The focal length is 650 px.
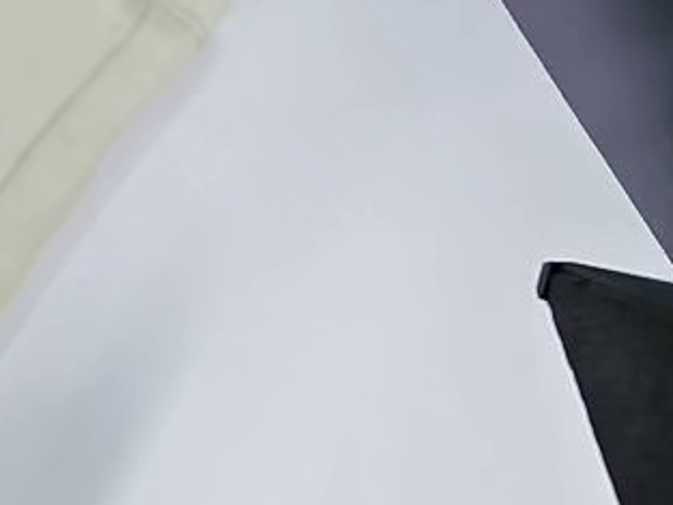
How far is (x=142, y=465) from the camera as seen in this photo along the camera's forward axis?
0.113m

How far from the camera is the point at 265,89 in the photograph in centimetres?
16.7

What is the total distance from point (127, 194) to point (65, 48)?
0.031 m

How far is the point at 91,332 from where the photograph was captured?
111 millimetres

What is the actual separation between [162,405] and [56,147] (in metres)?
0.052

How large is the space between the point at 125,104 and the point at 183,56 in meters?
0.024

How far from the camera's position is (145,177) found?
13.0cm

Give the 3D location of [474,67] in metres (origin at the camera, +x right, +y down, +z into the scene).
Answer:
(0.055, -0.075, 0.275)

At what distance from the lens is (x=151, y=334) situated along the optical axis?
4.77 inches

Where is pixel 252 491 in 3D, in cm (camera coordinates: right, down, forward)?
(-1.7, 4.8, 13.1)

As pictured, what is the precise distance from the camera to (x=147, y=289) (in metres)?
0.123

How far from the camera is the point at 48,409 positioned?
0.332 feet

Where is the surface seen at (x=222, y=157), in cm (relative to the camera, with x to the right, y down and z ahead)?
(-2.6, -2.2, 14.8)

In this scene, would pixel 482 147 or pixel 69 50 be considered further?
pixel 482 147

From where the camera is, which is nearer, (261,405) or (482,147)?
(261,405)

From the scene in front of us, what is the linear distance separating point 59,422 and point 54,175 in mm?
44

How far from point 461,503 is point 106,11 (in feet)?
0.512

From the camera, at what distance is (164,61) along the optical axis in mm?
142

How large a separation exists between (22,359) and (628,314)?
0.284 ft

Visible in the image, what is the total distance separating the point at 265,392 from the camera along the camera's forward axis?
0.461 ft
